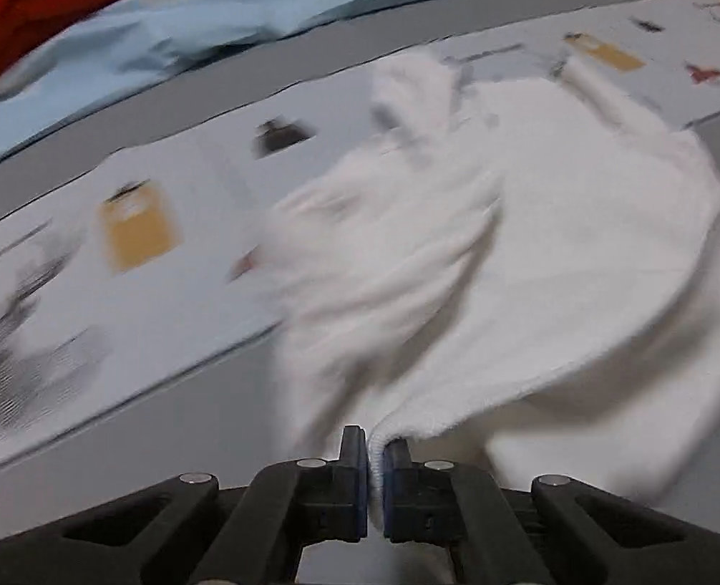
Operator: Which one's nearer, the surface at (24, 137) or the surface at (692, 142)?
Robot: Pretty sure it's the surface at (692, 142).
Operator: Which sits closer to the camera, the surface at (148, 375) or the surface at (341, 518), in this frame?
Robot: Should be the surface at (341, 518).
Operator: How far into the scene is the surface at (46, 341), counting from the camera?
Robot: Close to 37.3 centimetres.
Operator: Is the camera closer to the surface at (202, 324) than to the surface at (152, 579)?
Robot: no
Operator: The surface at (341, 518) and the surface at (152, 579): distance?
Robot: Roughly 4.2 centimetres in a straight line.
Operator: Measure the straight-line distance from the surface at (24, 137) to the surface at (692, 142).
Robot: Looks like 79.7 centimetres.
